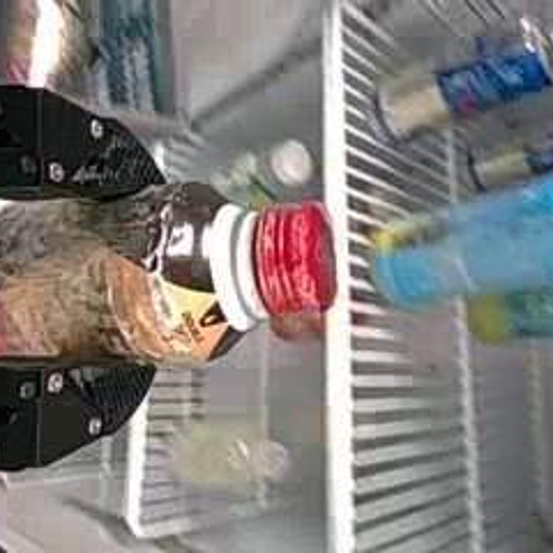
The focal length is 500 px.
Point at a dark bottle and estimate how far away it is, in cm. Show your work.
Pixel: (51, 277)
Opposite edges: (133, 194), (151, 362)
Apparent span = √((151 - 133)² + (362 - 194)²) = 169 px
Actual span ≈ 5.3 cm
Depth = focal length × actual span / apparent span = 500 × 5.3 / 169 = 15.7 cm
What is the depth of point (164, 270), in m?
0.14
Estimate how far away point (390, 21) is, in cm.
42.5
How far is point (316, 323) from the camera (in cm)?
59.5
